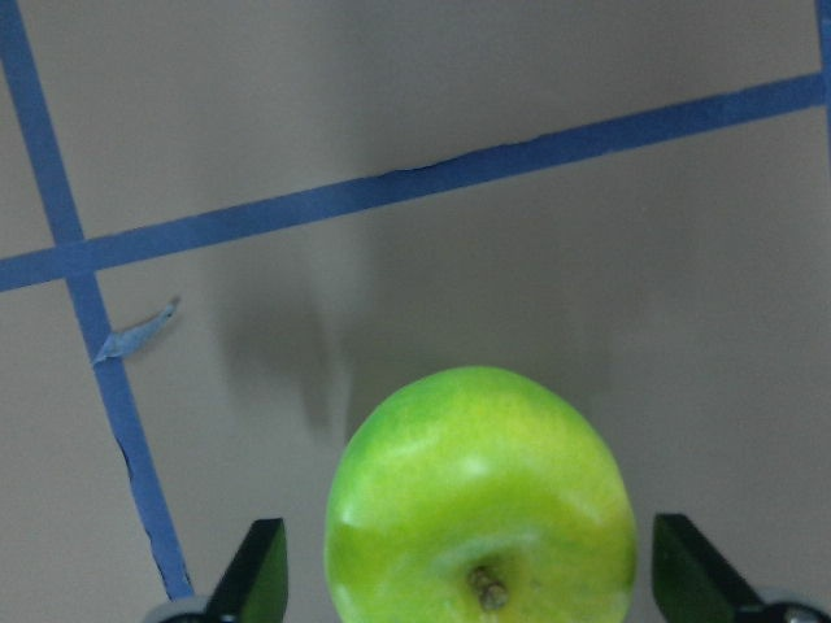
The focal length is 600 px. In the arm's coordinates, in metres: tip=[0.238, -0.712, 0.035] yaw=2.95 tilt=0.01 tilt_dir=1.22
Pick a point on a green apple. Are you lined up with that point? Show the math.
Green apple: pixel (481, 506)
Going straight down, the gripper lands at: (465, 529)
Gap right in the image: about 0.002 m
Gap up in the image: about 0.015 m
Image right, in the arm's axes = (cos(yaw), sin(yaw)) = (cos(2.95), sin(2.95)) = (-0.982, 0.190)
Image up, in the arm's axes = (-sin(yaw), cos(yaw)) = (-0.190, -0.982)
Move = gap right * image right + gap up * image up = 0.002 * (-0.982, 0.190) + 0.015 * (-0.190, -0.982) = (-0.005, -0.014) m
Target = tip + move = (0.238, -0.712) + (-0.005, -0.014) = (0.233, -0.726) m
Length of the move = sqrt((-0.005)^2 + (-0.014)^2) = 0.015 m
Lined up (within 0.02 m)? 0.015 < 0.02, so yes
